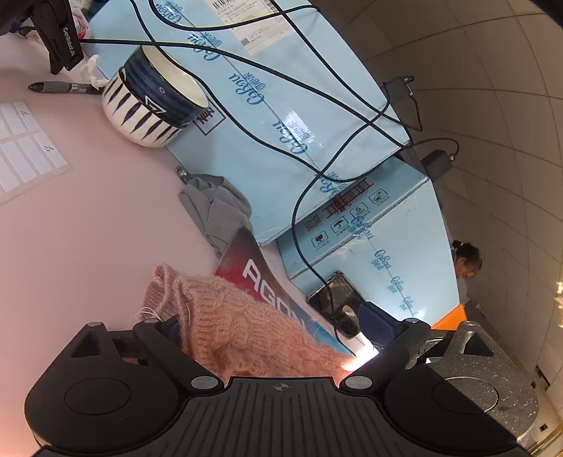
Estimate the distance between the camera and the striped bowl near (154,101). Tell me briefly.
197 mm from the camera.
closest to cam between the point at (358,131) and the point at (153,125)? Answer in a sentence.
Pretty sure it's the point at (153,125).
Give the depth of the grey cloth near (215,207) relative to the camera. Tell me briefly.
Somewhere near 272 mm.
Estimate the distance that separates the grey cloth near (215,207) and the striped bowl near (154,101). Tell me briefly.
Roughly 128 mm.
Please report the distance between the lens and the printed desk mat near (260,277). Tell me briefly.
Somewhere near 296 mm.
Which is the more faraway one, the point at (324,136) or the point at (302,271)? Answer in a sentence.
The point at (302,271) is farther.
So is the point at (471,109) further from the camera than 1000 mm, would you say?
Yes.
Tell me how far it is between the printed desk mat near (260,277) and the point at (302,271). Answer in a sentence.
I get 120 mm.
